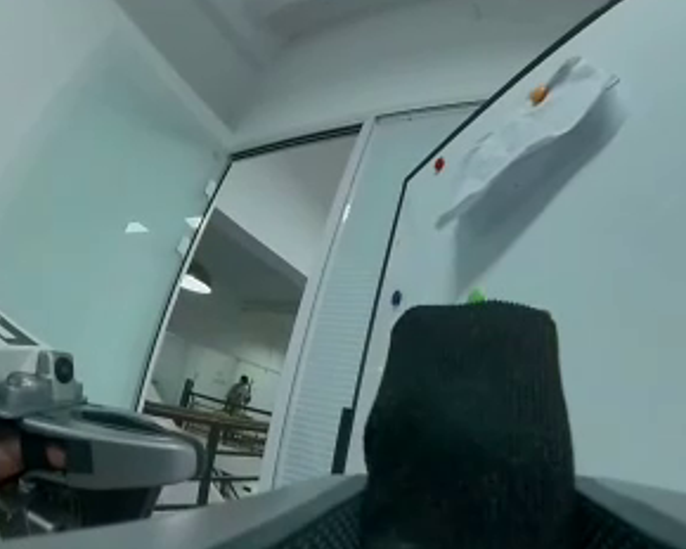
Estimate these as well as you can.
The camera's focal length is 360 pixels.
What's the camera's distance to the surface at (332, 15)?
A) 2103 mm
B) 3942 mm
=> A)
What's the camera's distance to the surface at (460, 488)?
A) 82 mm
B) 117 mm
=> A)
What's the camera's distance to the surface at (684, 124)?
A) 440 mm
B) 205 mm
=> B)
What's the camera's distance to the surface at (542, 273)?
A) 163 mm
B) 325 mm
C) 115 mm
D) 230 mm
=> B)
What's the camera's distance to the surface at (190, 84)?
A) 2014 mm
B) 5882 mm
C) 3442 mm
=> A)
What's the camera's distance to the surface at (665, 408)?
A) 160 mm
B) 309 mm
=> A)
